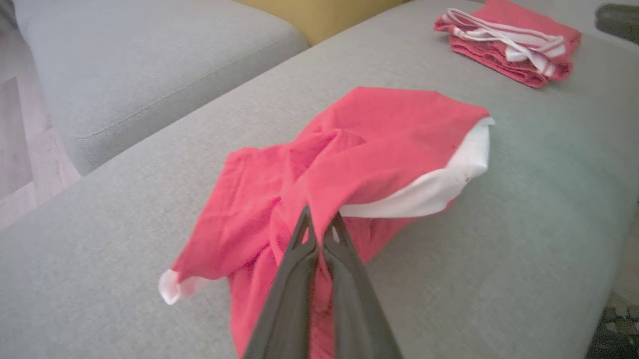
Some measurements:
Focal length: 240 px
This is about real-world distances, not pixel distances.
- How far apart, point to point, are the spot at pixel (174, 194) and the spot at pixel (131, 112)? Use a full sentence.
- The straight-line distance between the spot at pixel (174, 194) and the spot at pixel (131, 112) is 29.3 centimeters.
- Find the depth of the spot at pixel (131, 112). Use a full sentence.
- In camera coordinates, the spot at pixel (131, 112) has a depth of 42.1 centimeters.
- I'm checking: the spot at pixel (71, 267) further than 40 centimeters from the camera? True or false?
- False.
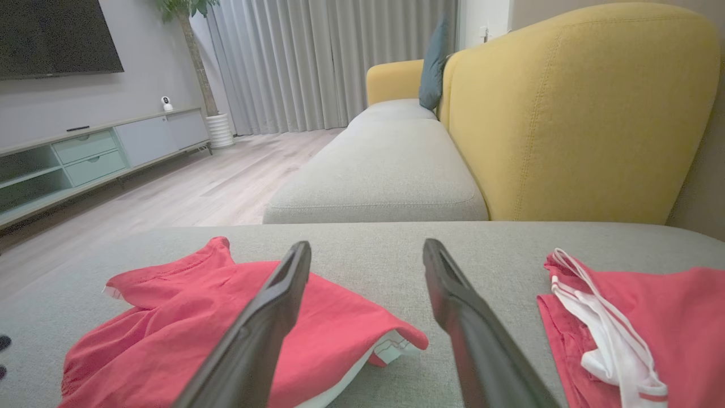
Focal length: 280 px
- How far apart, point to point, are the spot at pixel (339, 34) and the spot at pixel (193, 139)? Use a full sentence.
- The straight-line distance between the spot at pixel (339, 34) and the spot at pixel (193, 139) is 203.7 centimeters.
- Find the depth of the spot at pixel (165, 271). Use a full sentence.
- In camera coordinates, the spot at pixel (165, 271) has a depth of 30.2 centimeters.
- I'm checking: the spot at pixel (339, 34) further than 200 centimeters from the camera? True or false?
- True.
